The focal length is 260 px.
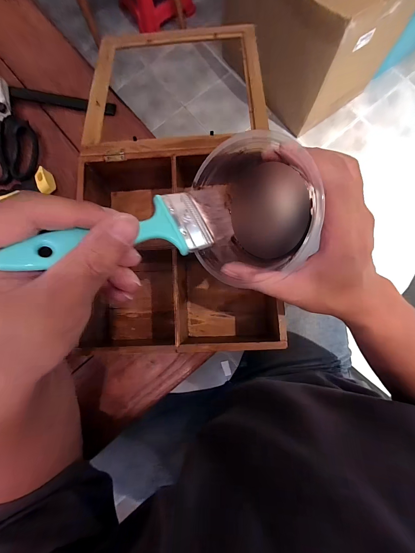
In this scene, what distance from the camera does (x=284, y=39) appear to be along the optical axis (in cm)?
93.8

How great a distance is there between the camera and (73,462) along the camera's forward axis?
283 mm

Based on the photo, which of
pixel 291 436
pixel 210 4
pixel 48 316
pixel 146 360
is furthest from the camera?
pixel 210 4

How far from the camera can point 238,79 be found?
129.6 centimetres

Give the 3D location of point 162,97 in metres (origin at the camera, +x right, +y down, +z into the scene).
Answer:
(-0.230, -0.923, 1.313)

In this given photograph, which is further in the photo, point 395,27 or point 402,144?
point 402,144

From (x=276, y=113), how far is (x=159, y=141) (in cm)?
115.7

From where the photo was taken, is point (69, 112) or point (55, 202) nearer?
point (55, 202)

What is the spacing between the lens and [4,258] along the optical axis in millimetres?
125

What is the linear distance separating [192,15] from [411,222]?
1596 mm

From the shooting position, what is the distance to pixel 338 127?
1.25 m

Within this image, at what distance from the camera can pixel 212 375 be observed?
1.07 metres

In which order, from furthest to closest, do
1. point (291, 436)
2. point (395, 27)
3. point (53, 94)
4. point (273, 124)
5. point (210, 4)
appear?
point (210, 4) > point (273, 124) > point (395, 27) > point (53, 94) > point (291, 436)

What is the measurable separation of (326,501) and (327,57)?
1181 mm

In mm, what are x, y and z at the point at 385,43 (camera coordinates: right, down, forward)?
(670, -878, 963)

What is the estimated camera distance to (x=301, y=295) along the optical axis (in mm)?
214

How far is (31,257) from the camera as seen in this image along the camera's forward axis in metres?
0.13

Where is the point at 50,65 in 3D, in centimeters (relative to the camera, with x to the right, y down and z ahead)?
(-26.8, -36.2, 43.7)

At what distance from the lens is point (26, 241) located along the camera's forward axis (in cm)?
13.1

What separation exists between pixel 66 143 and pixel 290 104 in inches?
42.49

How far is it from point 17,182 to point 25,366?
0.38 metres

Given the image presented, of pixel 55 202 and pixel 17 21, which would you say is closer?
pixel 55 202

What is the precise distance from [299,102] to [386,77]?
0.61m
